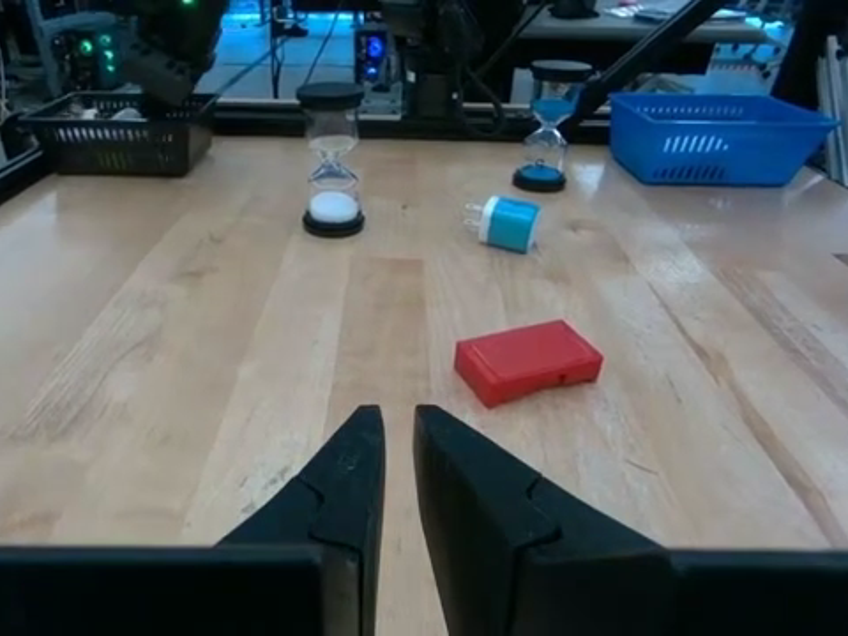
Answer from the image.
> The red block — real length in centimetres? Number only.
6.4
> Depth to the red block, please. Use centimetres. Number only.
26.6
